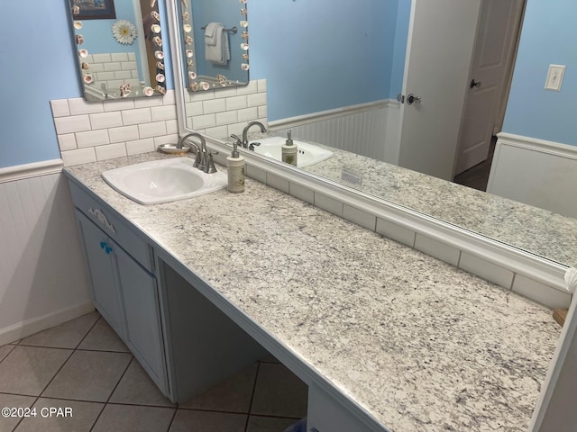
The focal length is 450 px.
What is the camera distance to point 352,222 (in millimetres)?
1585

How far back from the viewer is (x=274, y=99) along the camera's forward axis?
1879mm

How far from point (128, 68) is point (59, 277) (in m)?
1.10

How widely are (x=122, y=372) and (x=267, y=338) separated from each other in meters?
1.33

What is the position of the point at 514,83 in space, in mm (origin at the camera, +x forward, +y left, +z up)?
(1009, -502, 296)

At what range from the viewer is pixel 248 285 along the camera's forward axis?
47.8 inches

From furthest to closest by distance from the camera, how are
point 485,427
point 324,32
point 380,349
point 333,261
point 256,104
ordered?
point 256,104, point 324,32, point 333,261, point 380,349, point 485,427

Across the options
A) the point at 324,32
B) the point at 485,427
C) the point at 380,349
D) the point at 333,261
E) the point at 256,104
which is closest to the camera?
the point at 485,427

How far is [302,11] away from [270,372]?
1553 millimetres

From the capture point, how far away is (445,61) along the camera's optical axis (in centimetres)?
118

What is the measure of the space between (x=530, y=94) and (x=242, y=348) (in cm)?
153

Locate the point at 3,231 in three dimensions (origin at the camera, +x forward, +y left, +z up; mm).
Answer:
(2078, 1306, -72)

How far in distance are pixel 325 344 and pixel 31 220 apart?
5.74ft

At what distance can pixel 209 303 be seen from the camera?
5.84 feet

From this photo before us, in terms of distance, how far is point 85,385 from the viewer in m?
2.01

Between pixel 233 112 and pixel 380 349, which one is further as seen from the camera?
pixel 233 112

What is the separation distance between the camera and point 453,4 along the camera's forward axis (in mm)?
1154

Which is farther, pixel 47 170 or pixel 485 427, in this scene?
pixel 47 170

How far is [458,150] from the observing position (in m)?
1.23

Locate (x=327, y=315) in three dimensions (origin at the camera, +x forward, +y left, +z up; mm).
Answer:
(1093, -94, -240)

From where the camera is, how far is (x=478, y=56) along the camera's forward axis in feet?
3.59

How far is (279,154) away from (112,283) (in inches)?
37.4
